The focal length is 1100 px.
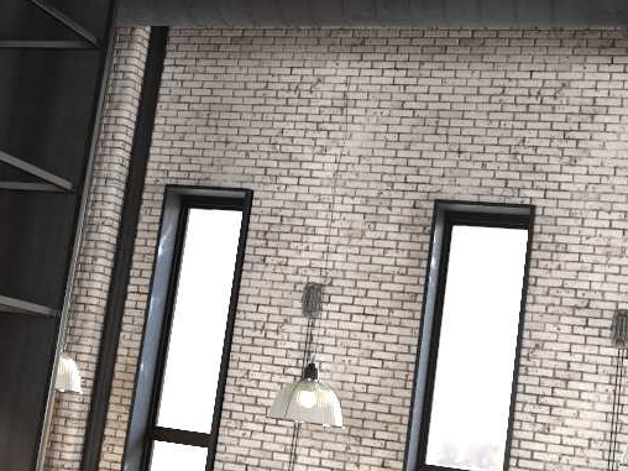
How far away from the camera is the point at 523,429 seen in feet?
26.8

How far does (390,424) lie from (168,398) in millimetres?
2128

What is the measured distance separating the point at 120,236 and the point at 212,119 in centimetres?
130

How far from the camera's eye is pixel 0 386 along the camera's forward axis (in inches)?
216

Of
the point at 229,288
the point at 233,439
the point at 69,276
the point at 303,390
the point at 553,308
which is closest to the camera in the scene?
the point at 69,276

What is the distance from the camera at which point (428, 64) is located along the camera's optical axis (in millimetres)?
9023

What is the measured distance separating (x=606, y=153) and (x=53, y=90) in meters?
4.45

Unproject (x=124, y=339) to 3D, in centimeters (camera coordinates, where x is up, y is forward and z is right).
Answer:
(-90, 948, -163)

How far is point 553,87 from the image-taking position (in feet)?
28.3

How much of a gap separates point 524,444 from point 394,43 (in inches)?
136

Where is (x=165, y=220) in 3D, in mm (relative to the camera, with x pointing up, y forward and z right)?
(127, 9537, -1290)

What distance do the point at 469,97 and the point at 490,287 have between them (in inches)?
60.9

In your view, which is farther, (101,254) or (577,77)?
(101,254)

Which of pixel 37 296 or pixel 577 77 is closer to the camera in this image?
pixel 37 296

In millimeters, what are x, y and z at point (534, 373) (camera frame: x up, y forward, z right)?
(-1046, 8221, 1666)

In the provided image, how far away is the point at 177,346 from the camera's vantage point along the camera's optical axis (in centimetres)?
963

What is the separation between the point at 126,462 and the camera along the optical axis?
9.19 meters

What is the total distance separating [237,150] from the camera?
948 cm

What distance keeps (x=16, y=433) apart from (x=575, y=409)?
170 inches

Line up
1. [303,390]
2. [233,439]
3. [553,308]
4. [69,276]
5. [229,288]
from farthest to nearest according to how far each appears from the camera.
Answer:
[229,288]
[233,439]
[553,308]
[303,390]
[69,276]

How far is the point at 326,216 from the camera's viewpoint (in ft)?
29.7

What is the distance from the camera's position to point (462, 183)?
871 centimetres
